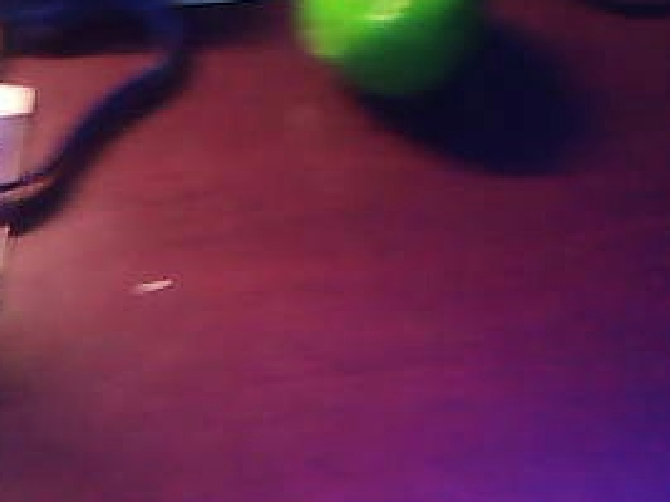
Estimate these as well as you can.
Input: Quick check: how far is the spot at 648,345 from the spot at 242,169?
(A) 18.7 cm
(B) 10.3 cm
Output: (A) 18.7 cm
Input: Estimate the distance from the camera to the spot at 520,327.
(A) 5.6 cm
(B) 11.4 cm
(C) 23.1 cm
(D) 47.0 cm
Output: (D) 47.0 cm
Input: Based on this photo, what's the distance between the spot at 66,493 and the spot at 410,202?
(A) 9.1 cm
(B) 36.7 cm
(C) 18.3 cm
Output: (C) 18.3 cm
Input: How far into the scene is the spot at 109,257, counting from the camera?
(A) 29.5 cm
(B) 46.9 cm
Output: (B) 46.9 cm
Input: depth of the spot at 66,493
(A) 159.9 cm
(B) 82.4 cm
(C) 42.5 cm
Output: (C) 42.5 cm
